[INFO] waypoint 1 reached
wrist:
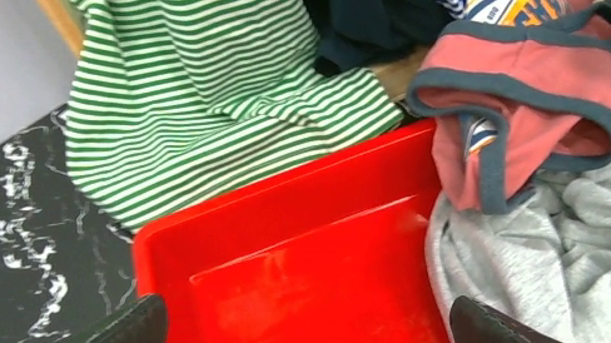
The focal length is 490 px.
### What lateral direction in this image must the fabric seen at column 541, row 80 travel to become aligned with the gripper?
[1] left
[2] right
[1] left

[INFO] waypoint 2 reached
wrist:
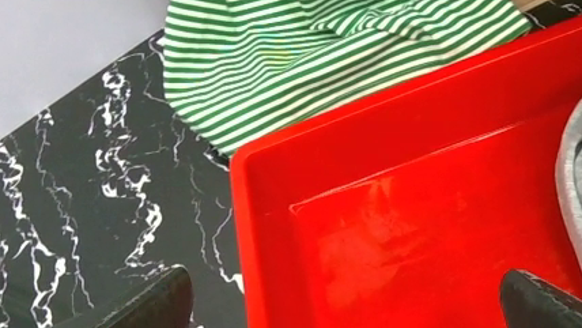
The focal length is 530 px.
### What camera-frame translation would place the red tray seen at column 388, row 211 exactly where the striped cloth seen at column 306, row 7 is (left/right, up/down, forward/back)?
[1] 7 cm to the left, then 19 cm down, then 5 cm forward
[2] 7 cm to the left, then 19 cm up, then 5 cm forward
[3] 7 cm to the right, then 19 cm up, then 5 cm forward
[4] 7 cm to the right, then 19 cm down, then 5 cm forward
[2] 7 cm to the left, then 19 cm up, then 5 cm forward

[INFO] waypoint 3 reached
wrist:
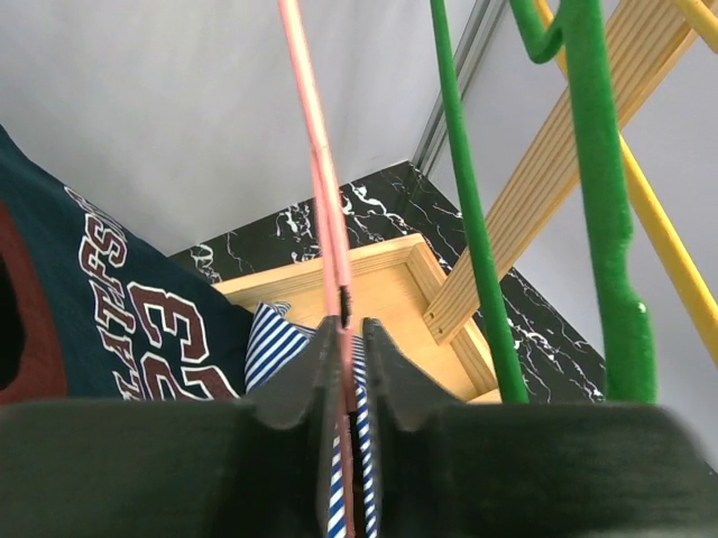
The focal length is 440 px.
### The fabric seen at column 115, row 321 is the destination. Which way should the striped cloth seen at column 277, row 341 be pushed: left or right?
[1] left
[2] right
[1] left

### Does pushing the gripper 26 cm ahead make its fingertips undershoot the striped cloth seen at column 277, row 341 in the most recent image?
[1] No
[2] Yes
[1] No

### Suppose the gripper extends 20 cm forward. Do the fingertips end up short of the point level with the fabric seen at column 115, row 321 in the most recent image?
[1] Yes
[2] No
[2] No

